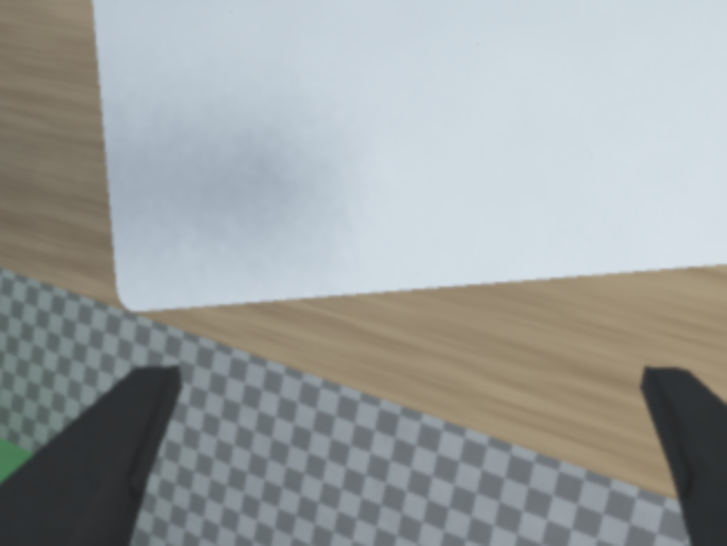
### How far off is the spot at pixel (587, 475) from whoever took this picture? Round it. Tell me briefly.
Along the camera's viewing axis, the spot at pixel (587, 475) is 118 cm out.

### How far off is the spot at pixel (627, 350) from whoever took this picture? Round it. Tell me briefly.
Along the camera's viewing axis, the spot at pixel (627, 350) is 29 cm out.

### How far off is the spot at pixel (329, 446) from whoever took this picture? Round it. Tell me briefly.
Along the camera's viewing axis, the spot at pixel (329, 446) is 141 cm out.

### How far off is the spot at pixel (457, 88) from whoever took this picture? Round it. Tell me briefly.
Along the camera's viewing axis, the spot at pixel (457, 88) is 32 cm out.

